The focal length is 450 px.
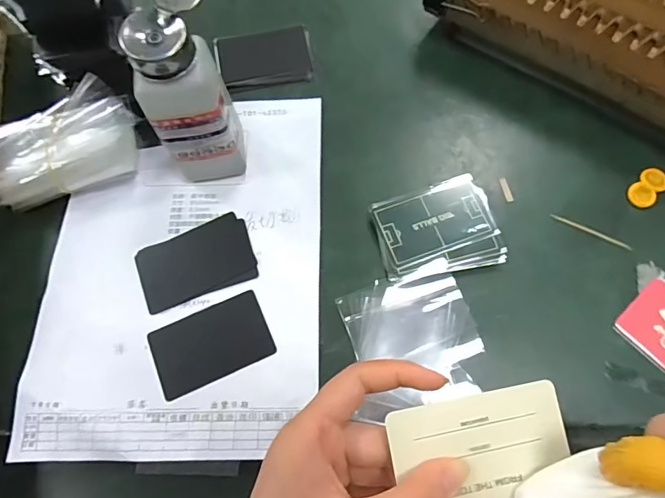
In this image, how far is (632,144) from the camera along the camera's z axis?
14.47 inches

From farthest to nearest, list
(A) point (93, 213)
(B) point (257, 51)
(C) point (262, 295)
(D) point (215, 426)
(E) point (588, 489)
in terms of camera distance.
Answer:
1. (B) point (257, 51)
2. (A) point (93, 213)
3. (C) point (262, 295)
4. (D) point (215, 426)
5. (E) point (588, 489)

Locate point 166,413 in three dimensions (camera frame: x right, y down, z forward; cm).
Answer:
(-11.5, 11.5, 31.2)

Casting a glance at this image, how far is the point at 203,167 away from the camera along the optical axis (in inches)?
14.31

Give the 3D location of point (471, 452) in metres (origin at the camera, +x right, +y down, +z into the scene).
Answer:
(0.065, 0.095, 0.204)

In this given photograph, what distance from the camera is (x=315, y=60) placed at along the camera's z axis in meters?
0.427

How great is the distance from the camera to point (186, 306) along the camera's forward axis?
0.344 meters

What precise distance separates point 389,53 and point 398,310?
250mm

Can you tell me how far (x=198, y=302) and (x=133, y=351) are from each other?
56 mm

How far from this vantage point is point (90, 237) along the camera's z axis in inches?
14.54

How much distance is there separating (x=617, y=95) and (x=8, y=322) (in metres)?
0.517

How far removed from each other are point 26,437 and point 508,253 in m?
0.369

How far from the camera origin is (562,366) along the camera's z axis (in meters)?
0.313

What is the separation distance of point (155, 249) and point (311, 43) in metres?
0.243

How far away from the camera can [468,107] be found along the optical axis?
1.310ft

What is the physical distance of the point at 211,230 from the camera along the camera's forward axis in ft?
1.208

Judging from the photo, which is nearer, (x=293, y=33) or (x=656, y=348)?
(x=656, y=348)

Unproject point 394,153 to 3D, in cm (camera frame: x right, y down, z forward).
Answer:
(5.3, -8.1, 38.1)

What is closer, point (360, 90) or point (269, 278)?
point (269, 278)

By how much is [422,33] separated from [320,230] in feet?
0.744

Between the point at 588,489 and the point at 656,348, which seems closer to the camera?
the point at 588,489

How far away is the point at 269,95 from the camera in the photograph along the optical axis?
418 millimetres

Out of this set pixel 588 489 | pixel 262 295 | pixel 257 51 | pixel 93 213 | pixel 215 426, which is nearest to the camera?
pixel 588 489
